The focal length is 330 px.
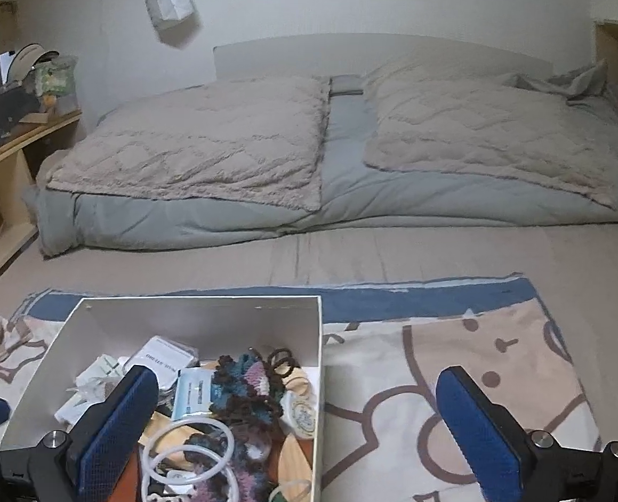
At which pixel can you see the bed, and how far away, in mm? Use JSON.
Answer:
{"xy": [403, 254], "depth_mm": 570}

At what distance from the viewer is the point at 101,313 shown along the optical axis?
34.7 cm

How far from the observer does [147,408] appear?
0.089 meters

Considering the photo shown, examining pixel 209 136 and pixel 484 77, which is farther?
pixel 484 77

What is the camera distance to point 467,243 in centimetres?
58.0

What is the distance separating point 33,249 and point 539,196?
1291 millimetres

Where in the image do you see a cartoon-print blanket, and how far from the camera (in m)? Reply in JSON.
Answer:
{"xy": [483, 364], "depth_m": 0.343}

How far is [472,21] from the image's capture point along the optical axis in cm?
75.0

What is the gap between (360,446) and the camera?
28.3 centimetres

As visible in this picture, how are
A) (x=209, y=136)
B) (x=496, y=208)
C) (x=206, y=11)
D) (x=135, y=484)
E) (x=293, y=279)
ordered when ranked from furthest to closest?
1. (x=206, y=11)
2. (x=209, y=136)
3. (x=496, y=208)
4. (x=293, y=279)
5. (x=135, y=484)

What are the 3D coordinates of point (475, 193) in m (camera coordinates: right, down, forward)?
(0.346, -0.125, 0.618)

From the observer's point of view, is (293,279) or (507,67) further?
(507,67)

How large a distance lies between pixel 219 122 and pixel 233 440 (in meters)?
0.698

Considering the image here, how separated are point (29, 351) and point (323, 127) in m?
0.777

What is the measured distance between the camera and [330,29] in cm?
81.1

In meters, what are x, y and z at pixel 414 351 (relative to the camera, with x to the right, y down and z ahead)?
(0.129, 0.121, 0.371)

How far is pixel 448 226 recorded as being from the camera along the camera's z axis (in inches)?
25.00

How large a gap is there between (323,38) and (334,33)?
3.5cm

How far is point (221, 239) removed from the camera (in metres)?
0.652
